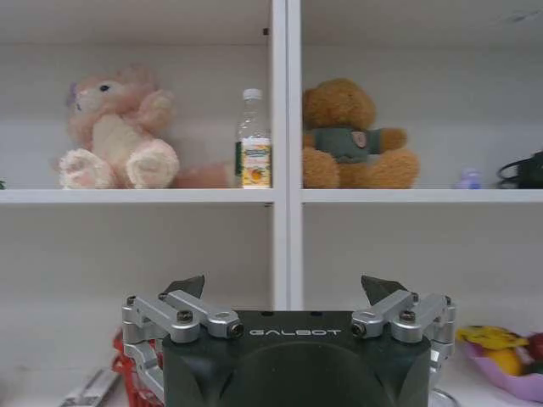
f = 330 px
Prompt: What's the distance from my viewpoint to point column 28, row 293? A rough figure will do. Reply in plain English.
Response: The depth is 67 centimeters.

Prompt: Q: distance between point column 167, row 105 and the pink plush seen at column 114, row 131? A rough figure will do. Reply in plain English.
Response: Around 10 centimeters.

Prompt: Relative to the camera, is the pink plush seen at column 114, row 131 farther off than point column 45, row 365? Return a boolean.
Response: False

Prompt: Does point column 484, row 205 lie farther from the camera than point column 167, row 105? Return a boolean.
Response: True

Prompt: Depth to point column 26, row 216, please. A rough figure will do. Reply in plain English.
Response: 67 centimeters or so.

Prompt: What's the distance from my viewpoint to point column 378, row 47? A rough figure will do. Reply in plain English.
Response: Its depth is about 71 centimeters.

Prompt: Along the viewing direction, how far away is point column 147, row 276? A rough figure will do. Reply in plain English.
Response: Close to 68 centimeters.

Prompt: How far from point column 26, row 216 is point column 147, row 276? A rough figure will do. Reply in plain English.
Response: Close to 27 centimeters.

